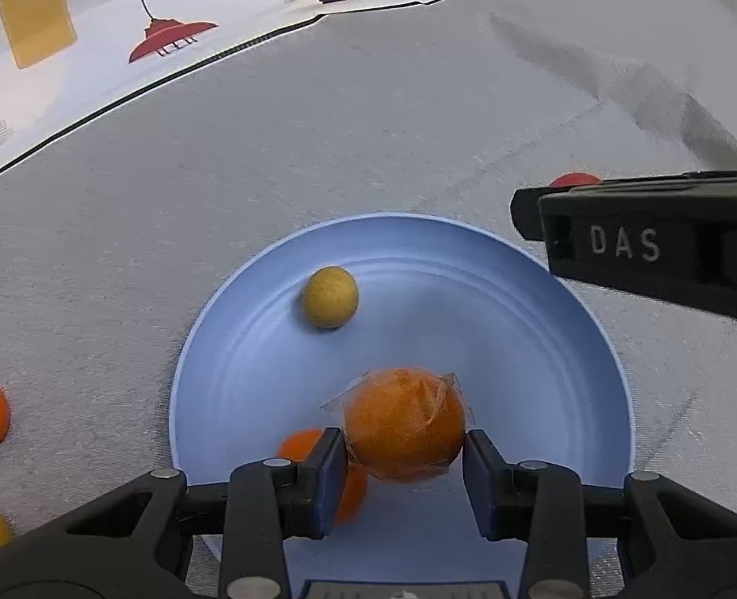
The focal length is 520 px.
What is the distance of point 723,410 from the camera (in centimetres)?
23.5

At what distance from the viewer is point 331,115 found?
0.333m

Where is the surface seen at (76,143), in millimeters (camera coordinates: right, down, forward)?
(-205, -109, 305)

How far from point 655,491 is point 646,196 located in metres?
0.054

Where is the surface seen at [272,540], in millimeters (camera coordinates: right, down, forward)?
(-16, 37, 73)

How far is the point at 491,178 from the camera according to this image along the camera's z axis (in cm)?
31.6

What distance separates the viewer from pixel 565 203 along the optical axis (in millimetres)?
101

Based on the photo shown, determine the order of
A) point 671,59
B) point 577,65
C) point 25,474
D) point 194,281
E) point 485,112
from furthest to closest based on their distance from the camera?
point 671,59 > point 577,65 > point 485,112 > point 194,281 > point 25,474

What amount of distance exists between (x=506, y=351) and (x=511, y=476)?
151 mm

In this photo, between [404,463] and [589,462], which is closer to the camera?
[404,463]

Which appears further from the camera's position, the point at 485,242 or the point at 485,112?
the point at 485,112

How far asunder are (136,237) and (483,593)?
0.881 feet

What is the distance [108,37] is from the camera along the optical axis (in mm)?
369

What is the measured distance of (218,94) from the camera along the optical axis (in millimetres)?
336

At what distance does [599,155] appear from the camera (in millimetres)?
342

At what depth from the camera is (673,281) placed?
2.99 inches

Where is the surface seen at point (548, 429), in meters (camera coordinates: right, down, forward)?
(0.084, 0.061, 0.225)

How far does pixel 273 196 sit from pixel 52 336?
5.85 inches

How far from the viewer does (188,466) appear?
0.186m

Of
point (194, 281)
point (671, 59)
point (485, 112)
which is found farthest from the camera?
point (671, 59)

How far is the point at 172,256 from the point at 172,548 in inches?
8.45

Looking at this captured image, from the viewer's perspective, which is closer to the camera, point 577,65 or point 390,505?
point 390,505

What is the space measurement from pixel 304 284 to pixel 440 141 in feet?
0.485
